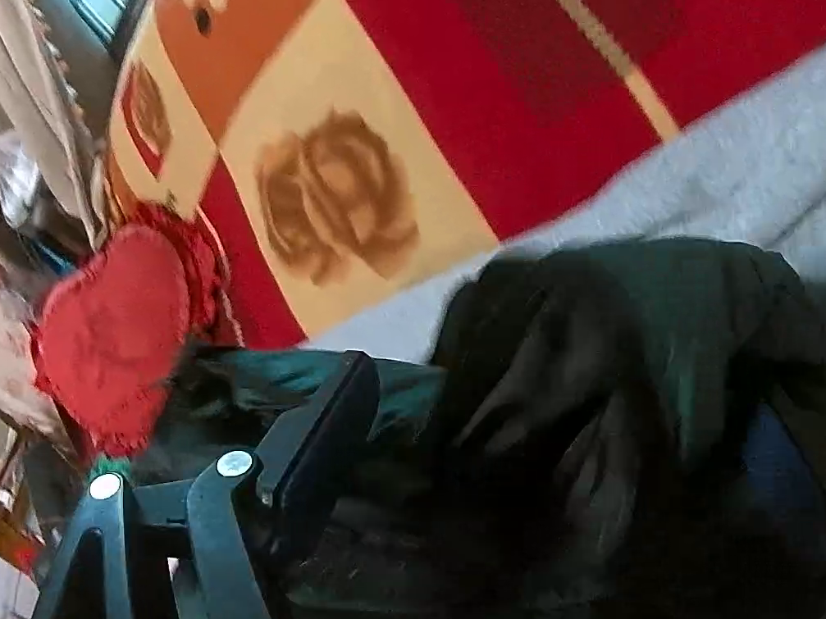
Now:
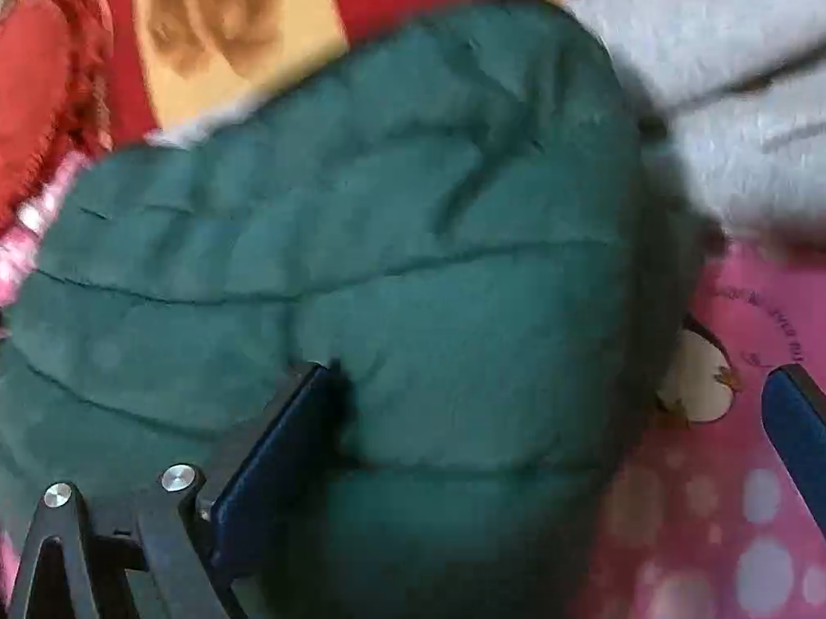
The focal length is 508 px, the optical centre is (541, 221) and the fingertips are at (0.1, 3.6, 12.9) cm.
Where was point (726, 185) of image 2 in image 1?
out of view
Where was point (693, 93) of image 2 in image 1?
out of view
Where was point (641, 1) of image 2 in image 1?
[752, 114]
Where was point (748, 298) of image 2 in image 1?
out of view
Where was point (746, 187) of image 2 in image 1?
out of view
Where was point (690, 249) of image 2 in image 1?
out of view
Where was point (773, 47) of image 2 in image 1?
out of view
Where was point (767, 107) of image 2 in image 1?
out of view
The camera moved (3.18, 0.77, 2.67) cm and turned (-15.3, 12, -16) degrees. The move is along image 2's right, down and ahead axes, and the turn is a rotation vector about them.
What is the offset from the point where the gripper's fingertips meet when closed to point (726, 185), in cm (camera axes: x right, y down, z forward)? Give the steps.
Same point in image 1: out of view, so can't triangulate
Estimated depth ≈ 17.4 cm
Right of the camera ≈ 6.7 cm
Down from the camera ≈ -1.3 cm
Offset = (right, down, depth) − fingertips = (6.7, -1.3, 17.4) − (0.1, 3.6, 12.9) = (6.6, -4.9, 4.5) cm
Between the fingers? no
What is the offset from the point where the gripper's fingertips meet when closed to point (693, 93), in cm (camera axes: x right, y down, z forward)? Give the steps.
Same point in image 1: out of view, so can't triangulate
Estimated depth ≈ 19.0 cm
Right of the camera ≈ 6.0 cm
Down from the camera ≈ -5.1 cm
Offset = (right, down, depth) − fingertips = (6.0, -5.1, 19.0) − (0.1, 3.6, 12.9) = (5.9, -8.7, 6.1) cm
Between the fingers? no
